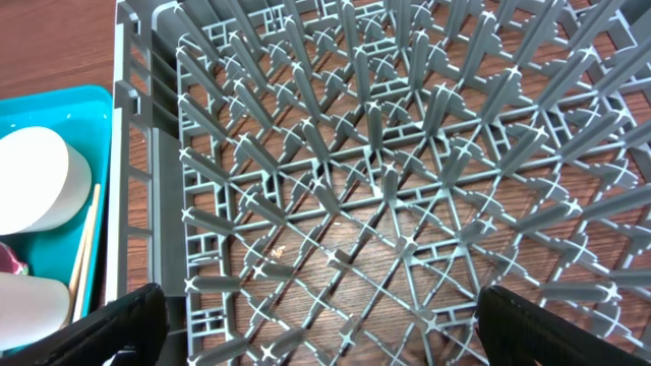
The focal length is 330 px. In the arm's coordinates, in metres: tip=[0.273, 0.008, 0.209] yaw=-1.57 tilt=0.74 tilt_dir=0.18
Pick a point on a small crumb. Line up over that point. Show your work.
Small crumb: pixel (277, 251)
Spot straight below the gripper: (360, 289)
Gap right in the image ≈ -0.080 m
Gap up in the image ≈ 0.033 m
Image right, in the arm's axes = (cos(yaw), sin(yaw)) = (cos(-1.57), sin(-1.57)) = (0.001, -1.000)
Image up, in the arm's axes = (-sin(yaw), cos(yaw)) = (1.000, 0.001)
Move = gap right · image right + gap up · image up = -0.080 · (0.001, -1.000) + 0.033 · (1.000, 0.001) = (0.033, 0.080) m
Target = tip + move = (0.273, 0.008) + (0.033, 0.080) = (0.306, 0.088) m
Distance to move = √(0.033² + 0.080²) = 0.087 m
Lined up already (within 0.02 m)? 0.087 ≥ 0.02, so no
